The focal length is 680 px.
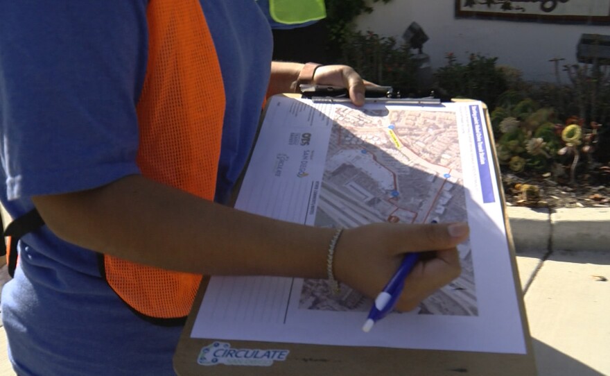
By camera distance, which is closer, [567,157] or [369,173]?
[369,173]

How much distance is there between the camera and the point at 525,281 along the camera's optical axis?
138 inches

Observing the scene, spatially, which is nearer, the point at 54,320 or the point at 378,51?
the point at 54,320

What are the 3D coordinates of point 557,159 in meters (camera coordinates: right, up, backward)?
(1.54, 0.17, -4.14)

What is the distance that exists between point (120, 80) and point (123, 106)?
4 cm

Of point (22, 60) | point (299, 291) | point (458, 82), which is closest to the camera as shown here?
point (22, 60)

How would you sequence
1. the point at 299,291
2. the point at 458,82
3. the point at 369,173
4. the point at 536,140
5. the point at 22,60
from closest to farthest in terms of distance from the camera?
the point at 22,60 → the point at 299,291 → the point at 369,173 → the point at 536,140 → the point at 458,82

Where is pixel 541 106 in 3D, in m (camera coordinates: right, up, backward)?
(1.64, 0.57, -4.71)

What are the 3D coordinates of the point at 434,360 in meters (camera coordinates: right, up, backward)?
(0.18, -0.24, -0.96)

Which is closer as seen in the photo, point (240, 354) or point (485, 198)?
point (240, 354)

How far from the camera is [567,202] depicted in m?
3.86

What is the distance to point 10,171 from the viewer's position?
0.92 meters

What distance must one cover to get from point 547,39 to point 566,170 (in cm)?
134

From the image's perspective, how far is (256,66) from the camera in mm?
1356

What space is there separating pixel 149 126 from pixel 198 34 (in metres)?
0.17

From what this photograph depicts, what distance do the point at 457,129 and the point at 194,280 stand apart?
641 millimetres

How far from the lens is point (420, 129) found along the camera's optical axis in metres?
1.45

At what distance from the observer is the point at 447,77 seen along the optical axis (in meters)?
4.96

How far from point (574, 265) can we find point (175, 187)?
3096 mm

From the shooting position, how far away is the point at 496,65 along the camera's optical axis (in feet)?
16.9

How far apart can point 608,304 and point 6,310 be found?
286 centimetres

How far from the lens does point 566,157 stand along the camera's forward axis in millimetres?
4133

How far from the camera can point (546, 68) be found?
508cm
